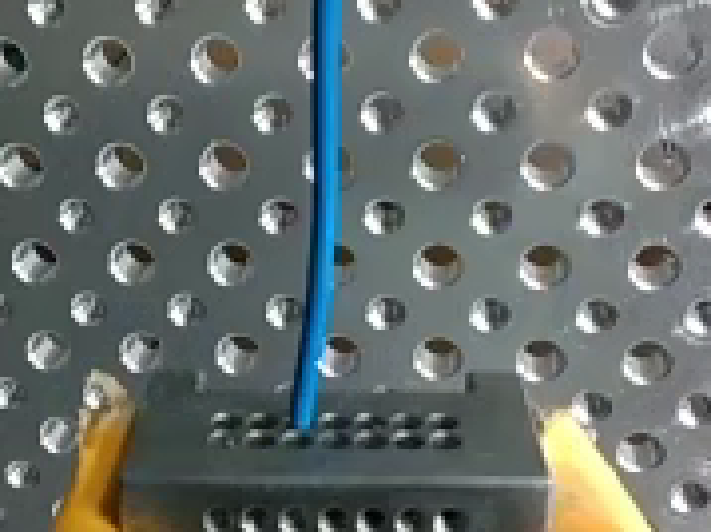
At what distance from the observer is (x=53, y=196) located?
0.230 m

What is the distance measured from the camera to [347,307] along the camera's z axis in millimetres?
234

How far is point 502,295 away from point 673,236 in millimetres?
33

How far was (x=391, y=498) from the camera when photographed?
0.112 m

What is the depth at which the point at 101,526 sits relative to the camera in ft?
0.380

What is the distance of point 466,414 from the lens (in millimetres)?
122

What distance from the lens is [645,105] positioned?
214 millimetres

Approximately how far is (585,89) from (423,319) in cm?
5.4

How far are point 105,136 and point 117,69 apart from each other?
0.042 ft

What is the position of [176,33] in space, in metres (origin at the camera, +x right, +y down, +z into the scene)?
(-0.032, -0.042, 0.216)

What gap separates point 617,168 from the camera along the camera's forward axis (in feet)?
0.717

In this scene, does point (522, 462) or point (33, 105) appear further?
point (33, 105)

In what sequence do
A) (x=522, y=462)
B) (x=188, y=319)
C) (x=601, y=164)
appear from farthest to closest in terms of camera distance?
(x=188, y=319)
(x=601, y=164)
(x=522, y=462)

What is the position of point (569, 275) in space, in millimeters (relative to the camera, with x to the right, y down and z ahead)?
(41, 2, 227)

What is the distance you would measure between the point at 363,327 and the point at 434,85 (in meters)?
0.050

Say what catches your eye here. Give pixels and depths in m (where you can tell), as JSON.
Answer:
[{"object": "black connector", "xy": [335, 458], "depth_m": 0.115}, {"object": "blue cable", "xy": [323, 85]}]

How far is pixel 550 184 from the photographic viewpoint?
8.72 inches

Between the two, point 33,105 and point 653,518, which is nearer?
point 33,105
